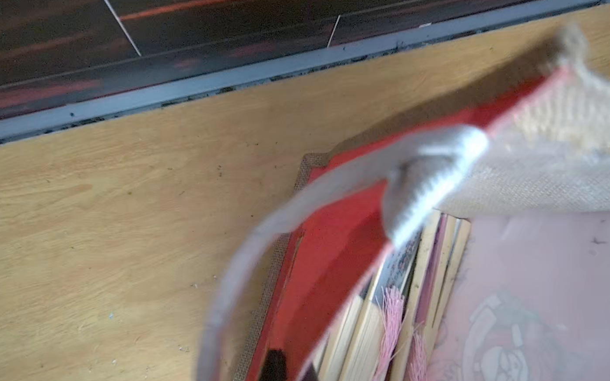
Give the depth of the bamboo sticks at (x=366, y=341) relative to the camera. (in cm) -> 24.1 centimetres
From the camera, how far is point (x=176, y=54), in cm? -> 29.8 centimetres
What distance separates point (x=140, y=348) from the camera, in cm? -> 28.2 centimetres
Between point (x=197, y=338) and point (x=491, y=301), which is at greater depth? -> point (x=197, y=338)
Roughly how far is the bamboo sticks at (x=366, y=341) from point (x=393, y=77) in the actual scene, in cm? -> 29.8 centimetres
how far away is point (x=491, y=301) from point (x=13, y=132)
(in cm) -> 49.9 centimetres
